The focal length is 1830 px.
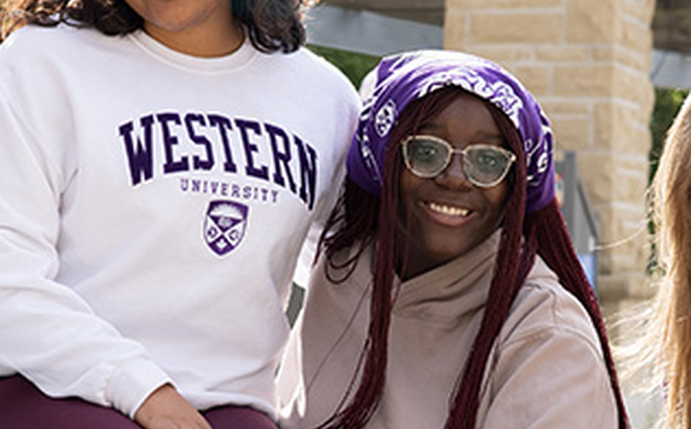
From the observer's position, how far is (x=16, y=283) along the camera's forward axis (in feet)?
8.73

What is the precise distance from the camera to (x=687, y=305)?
2990 millimetres

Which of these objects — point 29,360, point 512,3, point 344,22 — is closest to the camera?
point 29,360

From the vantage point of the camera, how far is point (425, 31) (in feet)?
50.0

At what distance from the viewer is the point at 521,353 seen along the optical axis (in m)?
2.79

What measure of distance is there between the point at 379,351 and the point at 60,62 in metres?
0.68

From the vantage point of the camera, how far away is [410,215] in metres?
2.91

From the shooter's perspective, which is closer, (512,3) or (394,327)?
(394,327)

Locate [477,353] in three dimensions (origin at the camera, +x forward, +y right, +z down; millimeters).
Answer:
(2800, 203, 213)

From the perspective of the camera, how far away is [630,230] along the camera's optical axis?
9233 millimetres

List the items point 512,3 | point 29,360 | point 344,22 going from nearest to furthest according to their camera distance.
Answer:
point 29,360
point 512,3
point 344,22

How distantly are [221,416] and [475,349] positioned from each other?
1.33ft

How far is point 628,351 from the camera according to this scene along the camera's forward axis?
3031 mm

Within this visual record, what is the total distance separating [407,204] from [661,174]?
441mm

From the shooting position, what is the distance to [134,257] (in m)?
2.77

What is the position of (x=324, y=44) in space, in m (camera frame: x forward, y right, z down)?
(14.19, -0.16, -1.31)

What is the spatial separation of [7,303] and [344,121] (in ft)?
2.37

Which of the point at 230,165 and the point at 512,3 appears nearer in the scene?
the point at 230,165

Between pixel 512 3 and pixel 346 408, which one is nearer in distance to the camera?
pixel 346 408

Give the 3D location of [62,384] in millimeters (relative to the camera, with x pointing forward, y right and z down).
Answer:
(2628, -410, 245)

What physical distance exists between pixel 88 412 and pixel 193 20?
2.38 feet

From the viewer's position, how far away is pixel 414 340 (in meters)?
2.93

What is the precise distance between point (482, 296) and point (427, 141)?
27cm
